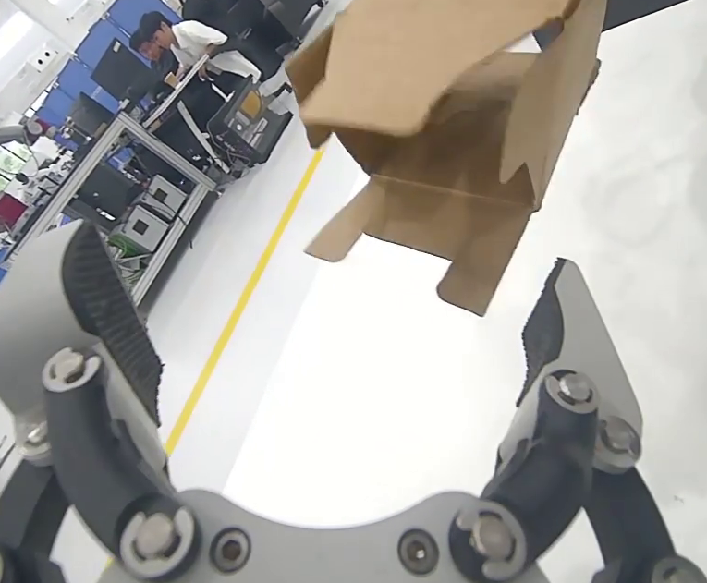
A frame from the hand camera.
[request] How far is it from pixel (316, 459) over to pixel (624, 406)?
Options: 44.4 cm | 29.7 cm | 19.9 cm
[reply] 44.4 cm
[request] How far is it from pixel (447, 76) over to pixel (636, 503)?
Options: 11.0 cm | 7.2 cm | 16.9 cm
[reply] 11.0 cm
[request] How far is it from pixel (588, 114) over to pixel (241, 151)?
Options: 265.8 cm | 582.8 cm
[reply] 265.8 cm
[request] Depth estimate for pixel (316, 459), please.
Options: 25.0 cm | 49.7 cm
[reply] 49.7 cm
[request] which one is more distant pixel (241, 151) or pixel (624, 406)
Options: pixel (624, 406) | pixel (241, 151)
[reply] pixel (241, 151)
[request] In terms of distance to the camera, which is greater: pixel (588, 114) or pixel (447, 76)?
Options: pixel (447, 76) | pixel (588, 114)
[reply] pixel (588, 114)
[request] Checking: how far is pixel (87, 193) from my camera right now?
Options: 188.5 cm | 303.7 cm
[reply] 303.7 cm
